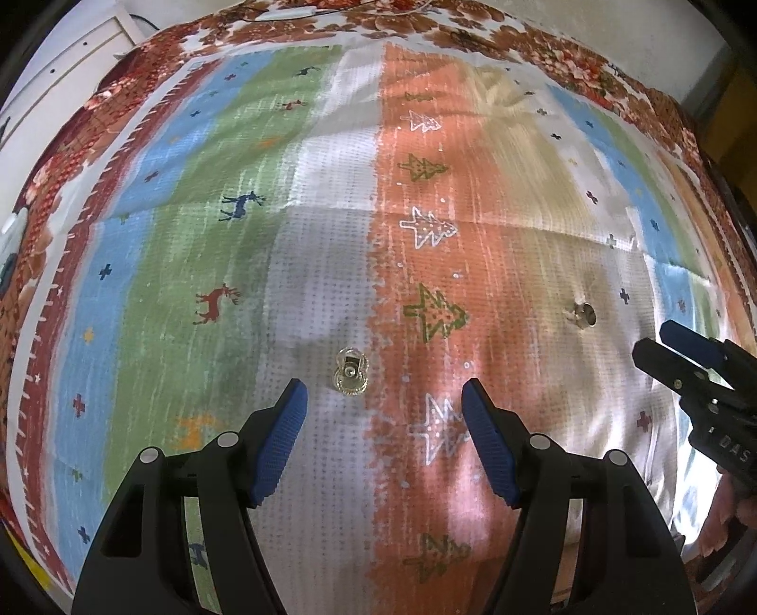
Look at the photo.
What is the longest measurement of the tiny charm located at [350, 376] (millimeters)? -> Roughly 26 mm at its longest.
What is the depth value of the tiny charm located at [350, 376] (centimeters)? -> The tiny charm located at [350, 376] sits about 15.6 cm away.
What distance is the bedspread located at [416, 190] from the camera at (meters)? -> Roughly 0.215 m.
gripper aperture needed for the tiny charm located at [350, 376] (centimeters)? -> About 1.8 cm, judging by the image.
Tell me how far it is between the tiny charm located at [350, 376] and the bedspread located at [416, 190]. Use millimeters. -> I'd say 150 mm.
